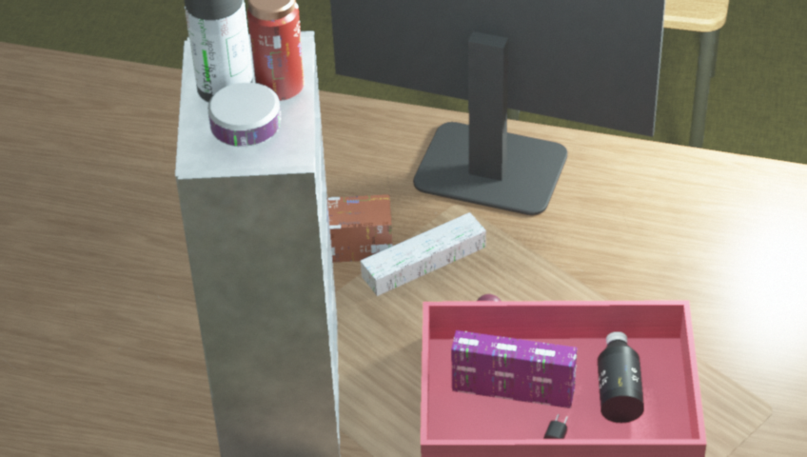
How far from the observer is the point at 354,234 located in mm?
2744

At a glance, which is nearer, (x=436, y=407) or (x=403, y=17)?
(x=436, y=407)

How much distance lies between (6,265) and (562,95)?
891mm

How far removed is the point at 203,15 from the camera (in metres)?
2.119

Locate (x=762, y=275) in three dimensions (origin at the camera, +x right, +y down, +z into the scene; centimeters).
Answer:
(53.9, 7.1, 273.9)

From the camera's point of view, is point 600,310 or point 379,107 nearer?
point 600,310

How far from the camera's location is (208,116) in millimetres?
2159

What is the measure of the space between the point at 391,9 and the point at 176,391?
65.8 centimetres

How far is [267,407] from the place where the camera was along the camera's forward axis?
242.0 cm

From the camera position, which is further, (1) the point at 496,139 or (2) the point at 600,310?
(1) the point at 496,139

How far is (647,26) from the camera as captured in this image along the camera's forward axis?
261.6cm

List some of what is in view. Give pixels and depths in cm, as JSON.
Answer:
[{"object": "can", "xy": [244, 114], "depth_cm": 214.7}, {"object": "box", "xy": [513, 368], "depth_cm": 252.9}]

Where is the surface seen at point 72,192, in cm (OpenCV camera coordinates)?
(-52.8, -5.7, 291.3)

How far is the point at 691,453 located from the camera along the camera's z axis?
2436 mm

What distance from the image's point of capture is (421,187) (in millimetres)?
2884

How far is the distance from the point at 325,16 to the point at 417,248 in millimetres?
1613

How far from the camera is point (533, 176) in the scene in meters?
2.893

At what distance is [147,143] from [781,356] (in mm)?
1081
